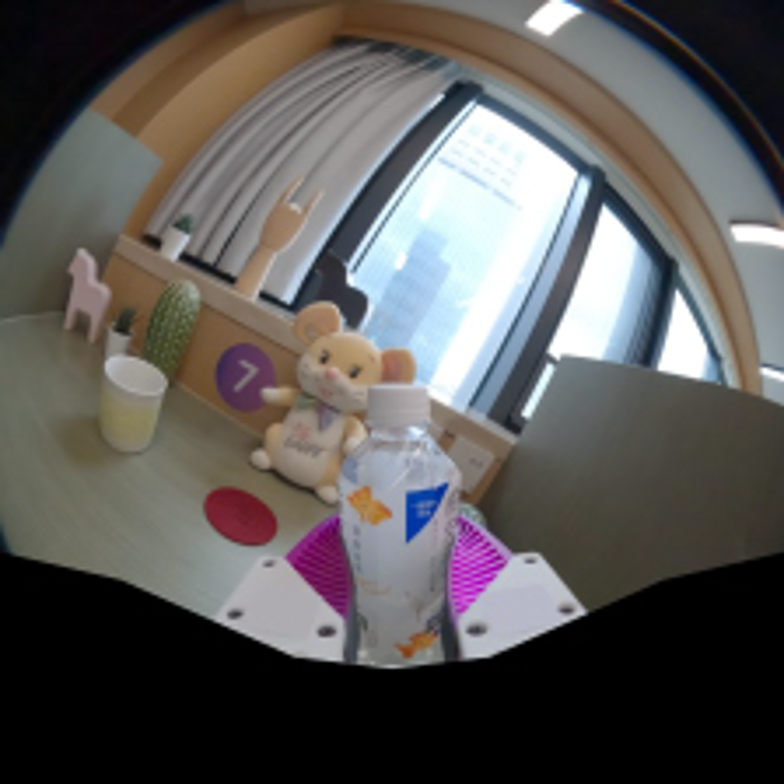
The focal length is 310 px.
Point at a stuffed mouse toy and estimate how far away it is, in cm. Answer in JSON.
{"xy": [337, 372], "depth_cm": 39.8}
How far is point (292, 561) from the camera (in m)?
0.095
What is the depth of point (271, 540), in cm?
28.9
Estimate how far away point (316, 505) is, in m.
0.408
